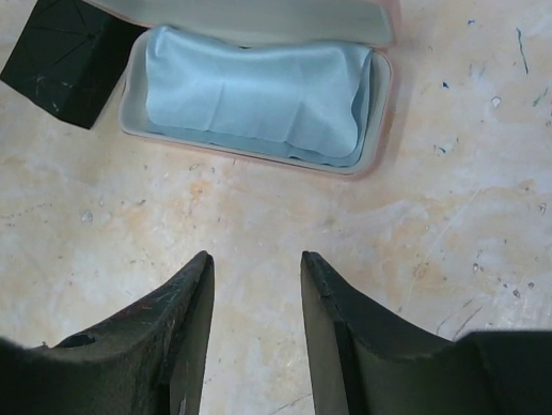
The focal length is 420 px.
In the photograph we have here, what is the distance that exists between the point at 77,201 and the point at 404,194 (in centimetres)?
21.1

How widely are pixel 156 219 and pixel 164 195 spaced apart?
16mm

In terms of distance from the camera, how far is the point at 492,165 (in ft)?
0.680

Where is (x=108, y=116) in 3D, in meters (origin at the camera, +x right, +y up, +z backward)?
(-0.114, 0.062, -0.281)

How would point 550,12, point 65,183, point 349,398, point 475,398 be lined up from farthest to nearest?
point 65,183 > point 550,12 > point 349,398 > point 475,398

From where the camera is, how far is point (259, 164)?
0.245 metres

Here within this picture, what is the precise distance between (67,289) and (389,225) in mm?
212

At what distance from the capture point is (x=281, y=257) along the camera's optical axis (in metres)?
0.235

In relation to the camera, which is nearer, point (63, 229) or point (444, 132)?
point (444, 132)

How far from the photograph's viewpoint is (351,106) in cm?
21.2

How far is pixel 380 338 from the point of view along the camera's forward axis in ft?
0.245

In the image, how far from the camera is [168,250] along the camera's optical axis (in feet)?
0.843

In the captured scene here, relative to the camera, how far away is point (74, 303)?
0.274 metres

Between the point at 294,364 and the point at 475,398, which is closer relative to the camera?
the point at 475,398

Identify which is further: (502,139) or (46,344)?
(46,344)

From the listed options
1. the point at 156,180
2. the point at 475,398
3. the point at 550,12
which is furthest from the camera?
the point at 156,180

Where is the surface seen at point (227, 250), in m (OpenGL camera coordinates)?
(-0.028, -0.025, -0.245)

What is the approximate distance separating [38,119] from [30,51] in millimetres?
59

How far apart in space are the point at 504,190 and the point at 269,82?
0.136 metres

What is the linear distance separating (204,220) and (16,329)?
16.2cm

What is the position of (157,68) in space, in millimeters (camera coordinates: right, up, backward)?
(-72, 84, -253)

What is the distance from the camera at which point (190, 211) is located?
255 mm

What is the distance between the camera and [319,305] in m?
0.100
